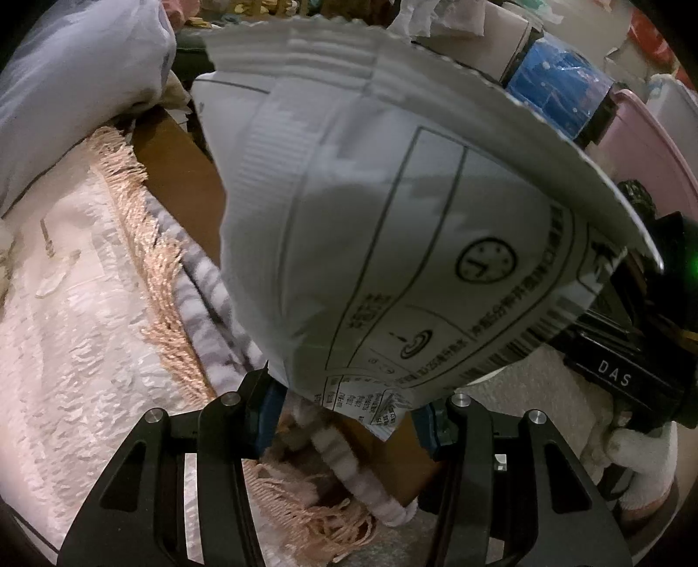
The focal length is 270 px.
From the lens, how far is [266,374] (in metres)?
0.097

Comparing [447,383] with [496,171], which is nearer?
[496,171]

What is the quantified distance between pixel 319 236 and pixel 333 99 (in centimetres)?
2.5

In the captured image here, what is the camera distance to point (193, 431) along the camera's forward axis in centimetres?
6.9

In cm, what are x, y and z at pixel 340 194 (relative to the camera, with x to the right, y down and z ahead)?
(-0.1, -1.5, 4.3)

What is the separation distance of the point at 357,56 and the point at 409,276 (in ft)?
0.138

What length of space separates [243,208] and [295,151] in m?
0.016

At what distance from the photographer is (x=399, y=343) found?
0.062 meters

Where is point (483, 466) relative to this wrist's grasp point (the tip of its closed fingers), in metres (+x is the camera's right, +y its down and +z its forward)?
(0.038, 0.015, -0.076)

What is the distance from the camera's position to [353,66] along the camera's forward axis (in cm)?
3.5

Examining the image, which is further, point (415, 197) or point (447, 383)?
point (447, 383)

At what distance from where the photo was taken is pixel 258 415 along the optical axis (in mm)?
78

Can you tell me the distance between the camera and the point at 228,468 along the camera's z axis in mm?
54

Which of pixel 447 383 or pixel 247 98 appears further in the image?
pixel 447 383

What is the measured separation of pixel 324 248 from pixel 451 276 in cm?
2.4

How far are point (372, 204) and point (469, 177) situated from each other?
17 mm

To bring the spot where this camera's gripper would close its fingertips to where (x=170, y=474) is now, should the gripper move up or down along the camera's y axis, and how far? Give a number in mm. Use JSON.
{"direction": "down", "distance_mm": 23}

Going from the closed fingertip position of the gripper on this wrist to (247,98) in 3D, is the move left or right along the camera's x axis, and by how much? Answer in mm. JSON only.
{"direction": "left", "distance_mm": 20}

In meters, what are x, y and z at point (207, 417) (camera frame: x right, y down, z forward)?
(-0.045, 0.043, 0.071)

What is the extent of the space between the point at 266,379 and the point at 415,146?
90 mm

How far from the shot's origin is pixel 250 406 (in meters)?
0.080

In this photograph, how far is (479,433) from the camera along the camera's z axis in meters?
0.066

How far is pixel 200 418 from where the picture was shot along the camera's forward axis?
0.071 m

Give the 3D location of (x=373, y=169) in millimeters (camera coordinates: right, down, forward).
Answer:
(4, -19, 40)

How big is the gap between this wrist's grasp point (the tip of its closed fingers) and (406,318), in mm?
80
